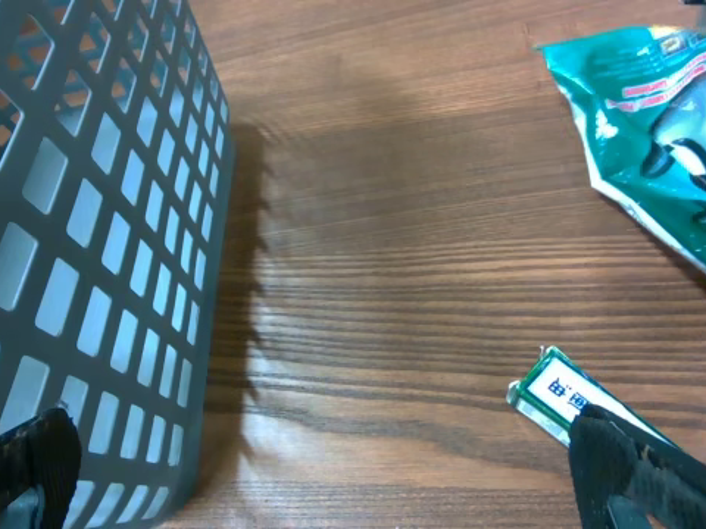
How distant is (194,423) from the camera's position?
27.9cm

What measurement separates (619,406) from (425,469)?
0.348 feet

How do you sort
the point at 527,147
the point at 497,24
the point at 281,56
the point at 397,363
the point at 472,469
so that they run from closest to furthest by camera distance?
the point at 472,469
the point at 397,363
the point at 527,147
the point at 497,24
the point at 281,56

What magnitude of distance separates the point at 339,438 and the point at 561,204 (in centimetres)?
21.2

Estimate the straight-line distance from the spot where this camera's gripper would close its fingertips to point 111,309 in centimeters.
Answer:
14.1

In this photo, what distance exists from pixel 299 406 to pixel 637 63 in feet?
1.058

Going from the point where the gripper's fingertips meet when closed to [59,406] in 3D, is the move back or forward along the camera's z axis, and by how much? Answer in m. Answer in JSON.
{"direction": "forward", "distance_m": 0.064}

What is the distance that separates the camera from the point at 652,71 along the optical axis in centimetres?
32.6

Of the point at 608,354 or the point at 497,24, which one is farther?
the point at 497,24

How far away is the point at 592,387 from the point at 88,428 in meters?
0.232

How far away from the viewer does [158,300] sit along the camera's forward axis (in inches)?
9.35

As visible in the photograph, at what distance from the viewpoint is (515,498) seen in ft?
0.830

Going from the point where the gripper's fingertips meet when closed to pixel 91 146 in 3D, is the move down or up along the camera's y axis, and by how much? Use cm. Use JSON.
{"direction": "up", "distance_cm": 8.2}

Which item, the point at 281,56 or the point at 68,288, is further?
the point at 281,56

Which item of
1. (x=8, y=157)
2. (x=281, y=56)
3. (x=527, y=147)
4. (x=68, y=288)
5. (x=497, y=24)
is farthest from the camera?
(x=281, y=56)

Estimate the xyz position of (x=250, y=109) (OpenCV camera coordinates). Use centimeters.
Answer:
(-9.7, -14.6, 44.4)

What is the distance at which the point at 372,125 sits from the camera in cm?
40.1

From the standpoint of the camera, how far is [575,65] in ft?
1.151

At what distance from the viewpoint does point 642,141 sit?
312 millimetres

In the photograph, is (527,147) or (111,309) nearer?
(111,309)

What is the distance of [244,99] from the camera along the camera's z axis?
454 millimetres

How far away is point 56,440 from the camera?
0.265ft

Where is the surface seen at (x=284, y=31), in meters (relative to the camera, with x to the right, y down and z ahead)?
(-0.072, -0.243, 0.491)

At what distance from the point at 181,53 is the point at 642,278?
31.1 cm

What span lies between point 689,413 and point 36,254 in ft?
1.017

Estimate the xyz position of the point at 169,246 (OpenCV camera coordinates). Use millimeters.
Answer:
(-100, -10, 254)

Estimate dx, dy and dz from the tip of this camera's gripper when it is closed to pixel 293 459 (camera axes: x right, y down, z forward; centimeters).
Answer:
(-3.0, 8.3, 18.9)
